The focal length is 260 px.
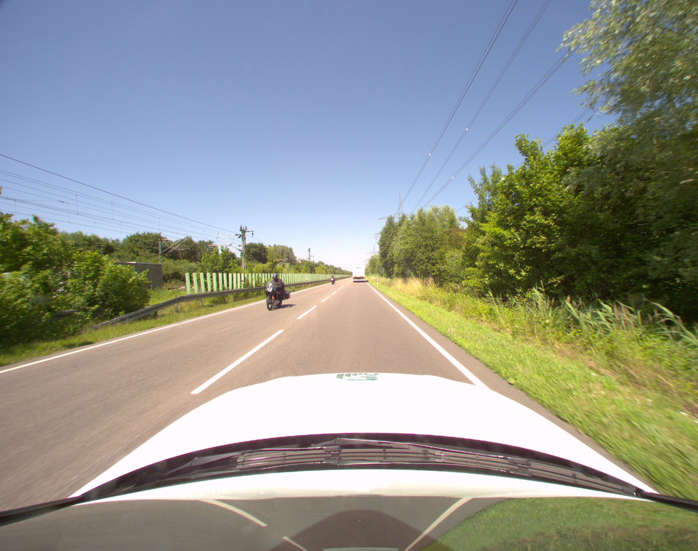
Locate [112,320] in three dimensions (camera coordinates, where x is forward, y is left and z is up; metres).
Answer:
(9.56, 8.85, -1.68)

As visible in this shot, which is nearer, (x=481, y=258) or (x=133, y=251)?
(x=481, y=258)

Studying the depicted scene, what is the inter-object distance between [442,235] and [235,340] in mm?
23533

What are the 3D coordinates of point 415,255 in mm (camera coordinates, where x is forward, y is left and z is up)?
(26616, -6328, 1837)

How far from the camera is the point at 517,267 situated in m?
10.3

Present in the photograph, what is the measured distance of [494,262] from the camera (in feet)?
36.7

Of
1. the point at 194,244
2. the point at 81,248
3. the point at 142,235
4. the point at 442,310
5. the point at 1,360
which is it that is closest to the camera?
the point at 1,360

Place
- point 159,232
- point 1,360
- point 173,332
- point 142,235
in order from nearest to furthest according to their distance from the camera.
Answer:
1. point 1,360
2. point 173,332
3. point 142,235
4. point 159,232

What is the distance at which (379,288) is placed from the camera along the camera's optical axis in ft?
92.0

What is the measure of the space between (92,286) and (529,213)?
643 inches

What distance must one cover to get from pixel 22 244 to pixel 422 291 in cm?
1770

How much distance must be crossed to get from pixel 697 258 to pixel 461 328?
4.36 metres

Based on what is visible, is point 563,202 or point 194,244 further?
point 194,244

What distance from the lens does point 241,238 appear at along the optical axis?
3873 centimetres

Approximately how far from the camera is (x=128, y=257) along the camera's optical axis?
4071 centimetres

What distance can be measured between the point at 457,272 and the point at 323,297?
9071 mm

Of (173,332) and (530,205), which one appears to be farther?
(530,205)

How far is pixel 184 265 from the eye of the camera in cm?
5145

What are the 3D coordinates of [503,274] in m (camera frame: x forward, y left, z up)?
(10.99, -6.31, -0.01)

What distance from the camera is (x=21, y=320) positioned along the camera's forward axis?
648cm

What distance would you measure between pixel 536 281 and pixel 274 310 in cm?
1103

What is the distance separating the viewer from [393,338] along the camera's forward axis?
20.5 feet

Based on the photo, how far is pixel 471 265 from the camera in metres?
16.2
